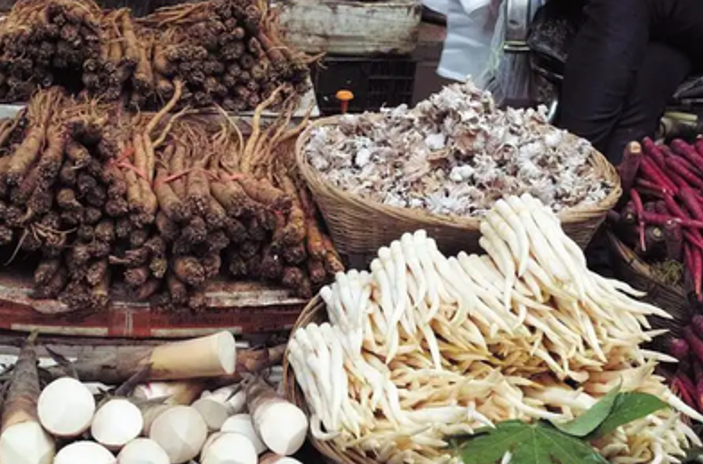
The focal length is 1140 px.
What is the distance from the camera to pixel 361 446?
244 cm

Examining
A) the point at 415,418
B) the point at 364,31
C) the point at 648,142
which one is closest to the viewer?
the point at 415,418

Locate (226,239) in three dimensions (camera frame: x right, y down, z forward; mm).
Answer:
(-324, 19, 2960)

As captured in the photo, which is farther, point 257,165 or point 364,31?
point 364,31

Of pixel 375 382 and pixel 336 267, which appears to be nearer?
pixel 375 382

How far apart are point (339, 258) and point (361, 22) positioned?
1.67m

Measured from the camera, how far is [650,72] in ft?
13.2

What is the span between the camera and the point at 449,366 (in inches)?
104

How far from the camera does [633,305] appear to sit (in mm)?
2685

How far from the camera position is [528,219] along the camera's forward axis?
2.83 metres

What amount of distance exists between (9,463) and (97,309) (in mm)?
667

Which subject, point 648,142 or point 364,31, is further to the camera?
point 364,31

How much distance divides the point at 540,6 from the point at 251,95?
136 cm

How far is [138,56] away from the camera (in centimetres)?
358

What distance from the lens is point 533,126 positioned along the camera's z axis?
3490 mm

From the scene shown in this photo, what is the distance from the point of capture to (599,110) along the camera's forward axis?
3.88 metres

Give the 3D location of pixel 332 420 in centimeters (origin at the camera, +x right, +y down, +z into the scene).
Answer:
(-4, 40, 246)

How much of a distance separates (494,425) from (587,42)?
6.32 ft

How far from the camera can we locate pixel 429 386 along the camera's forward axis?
8.40ft

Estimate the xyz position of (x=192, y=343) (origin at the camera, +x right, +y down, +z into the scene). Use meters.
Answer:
(-0.38, 0.27, 2.74)

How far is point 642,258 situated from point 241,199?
122 centimetres

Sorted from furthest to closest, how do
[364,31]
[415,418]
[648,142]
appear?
[364,31]
[648,142]
[415,418]

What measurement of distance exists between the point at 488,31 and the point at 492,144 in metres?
1.63
